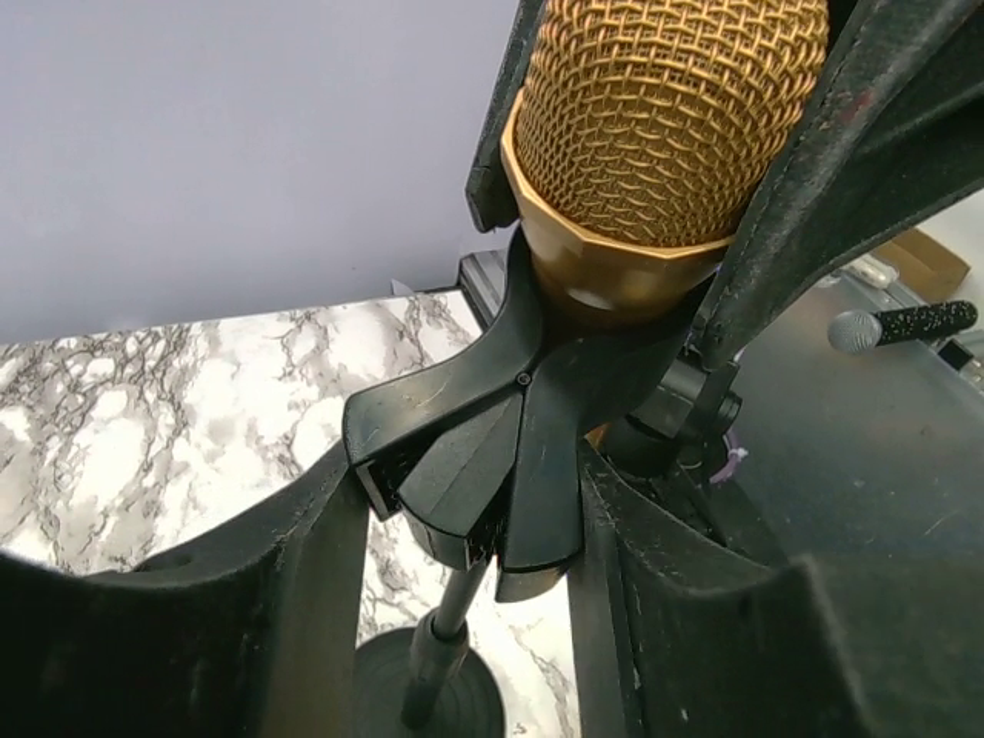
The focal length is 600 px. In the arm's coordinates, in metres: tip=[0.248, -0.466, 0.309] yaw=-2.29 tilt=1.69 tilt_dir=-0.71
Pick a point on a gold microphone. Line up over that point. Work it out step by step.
Gold microphone: at (654, 111)
Going straight down, the gripper lands at: (470, 452)
Error right in the image ≈ 0.019 m
Error up in the image ≈ -0.005 m, after correcting for the viewing angle (in raw pixels, the point is above the landing spot)
Image right, in the arm's axes = (cos(yaw), sin(yaw)) = (cos(-2.29), sin(-2.29)) = (-0.659, -0.752)
Image up, in the arm's axes = (-sin(yaw), cos(yaw)) = (0.752, -0.659)
Move = error right * image right + error up * image up = 0.019 * (-0.659, -0.752) + (-0.005) * (0.752, -0.659) = (-0.016, -0.011) m
Target = tip + move = (0.248, -0.466) + (-0.016, -0.011) = (0.232, -0.477) m
Length of the move = sqrt((-0.016)^2 + (-0.011)^2) = 0.019 m
Lined up before moving (within 0.02 m)? 0.019 < 0.02, so yes
